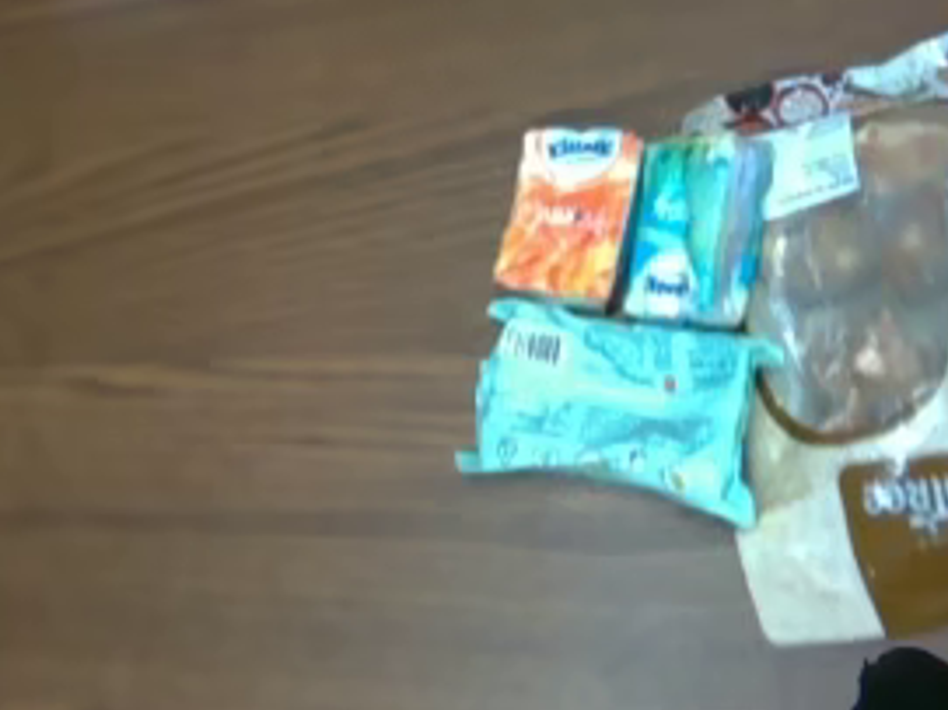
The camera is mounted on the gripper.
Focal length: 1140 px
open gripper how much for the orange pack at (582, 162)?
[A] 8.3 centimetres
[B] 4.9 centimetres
B
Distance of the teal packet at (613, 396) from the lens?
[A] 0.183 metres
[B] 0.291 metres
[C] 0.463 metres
C
